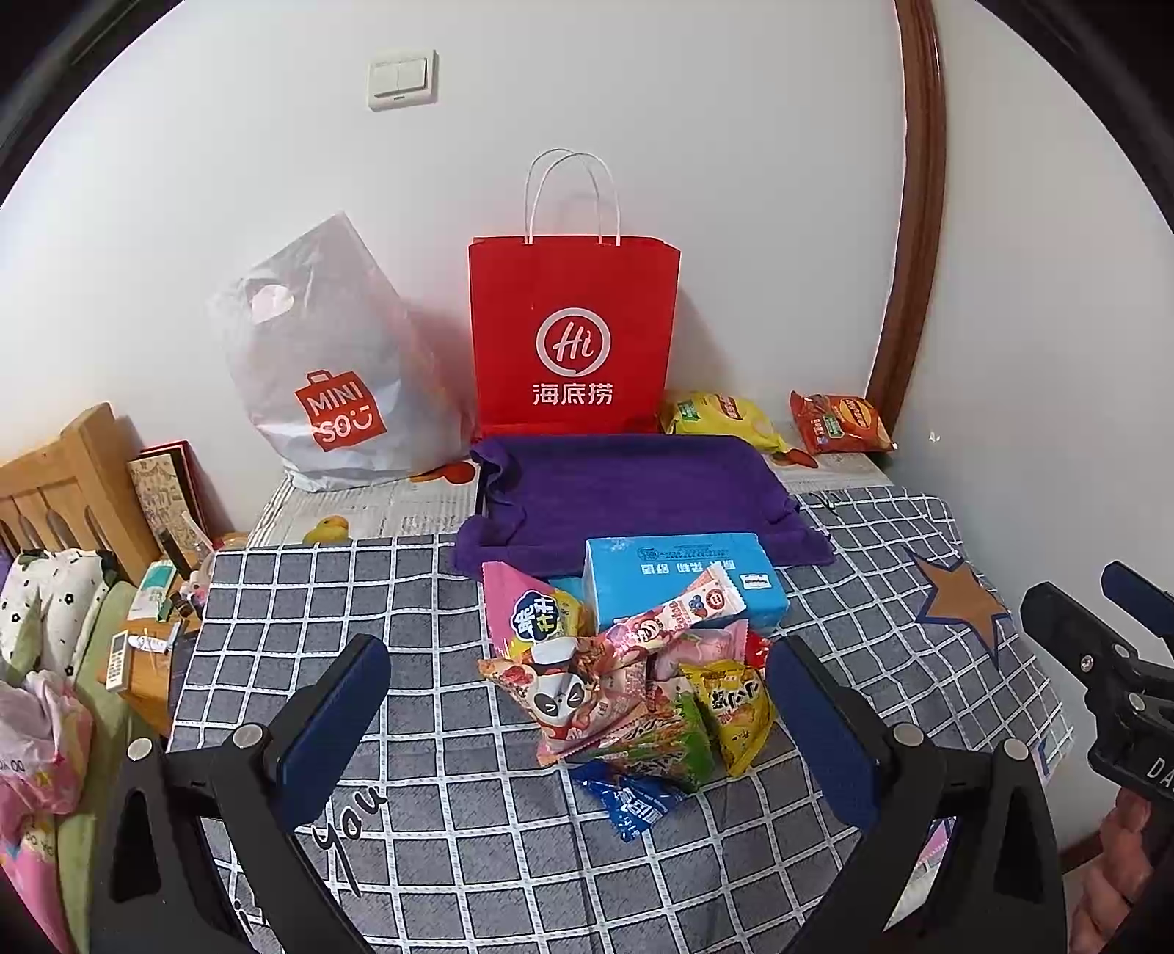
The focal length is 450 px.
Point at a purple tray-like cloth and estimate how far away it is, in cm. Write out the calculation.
Location: (552, 492)
Opposite edges: (484, 507), (796, 503)
Size in the image = √((796 − 484)² + (507 − 503)²) = 312 px
Physical size ≈ 34.1 cm
Distance = focal length × physical size / size in the image = 450 × 34.1 / 312 = 49.2 cm
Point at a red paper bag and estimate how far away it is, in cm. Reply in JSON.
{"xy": [572, 316], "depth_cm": 46.8}
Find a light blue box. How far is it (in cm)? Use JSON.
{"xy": [629, 574], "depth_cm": 34.1}
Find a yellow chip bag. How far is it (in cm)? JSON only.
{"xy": [731, 693], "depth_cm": 26.7}
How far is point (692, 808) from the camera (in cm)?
24.4
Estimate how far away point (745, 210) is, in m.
0.507
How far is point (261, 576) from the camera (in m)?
0.369
